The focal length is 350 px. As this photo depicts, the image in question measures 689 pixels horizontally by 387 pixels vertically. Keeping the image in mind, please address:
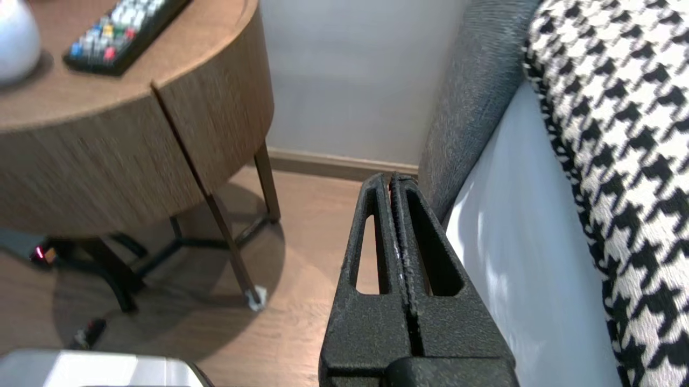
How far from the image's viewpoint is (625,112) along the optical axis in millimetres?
189

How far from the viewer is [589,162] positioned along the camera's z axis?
0.203m

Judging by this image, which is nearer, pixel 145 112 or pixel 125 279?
pixel 145 112

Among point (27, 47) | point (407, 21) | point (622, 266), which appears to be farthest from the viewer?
point (407, 21)

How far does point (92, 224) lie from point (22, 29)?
0.182 meters

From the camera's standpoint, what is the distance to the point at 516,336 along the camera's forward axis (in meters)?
0.285

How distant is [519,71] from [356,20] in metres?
0.371

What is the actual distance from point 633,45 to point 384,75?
1.692 feet

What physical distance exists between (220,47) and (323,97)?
451mm

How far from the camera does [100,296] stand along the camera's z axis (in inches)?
28.73

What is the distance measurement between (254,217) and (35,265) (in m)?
0.469

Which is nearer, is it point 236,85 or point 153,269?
point 236,85

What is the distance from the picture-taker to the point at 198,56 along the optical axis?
12.37 inches

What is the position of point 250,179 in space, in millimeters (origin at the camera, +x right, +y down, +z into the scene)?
(-253, -41, 936)

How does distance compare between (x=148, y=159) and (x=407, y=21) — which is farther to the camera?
(x=407, y=21)

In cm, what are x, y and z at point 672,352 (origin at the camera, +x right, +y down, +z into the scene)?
(14.2, 6.8, 15.1)

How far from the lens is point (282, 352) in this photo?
0.673 meters

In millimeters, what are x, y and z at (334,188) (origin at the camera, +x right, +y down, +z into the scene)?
(-29, -18, 942)

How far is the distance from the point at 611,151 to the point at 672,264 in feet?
0.213

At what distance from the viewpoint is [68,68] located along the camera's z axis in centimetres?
29.9

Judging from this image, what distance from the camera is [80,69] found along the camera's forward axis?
29.6 centimetres

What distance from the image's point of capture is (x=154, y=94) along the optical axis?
29.1 cm

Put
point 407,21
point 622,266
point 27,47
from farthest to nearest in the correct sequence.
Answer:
1. point 407,21
2. point 27,47
3. point 622,266
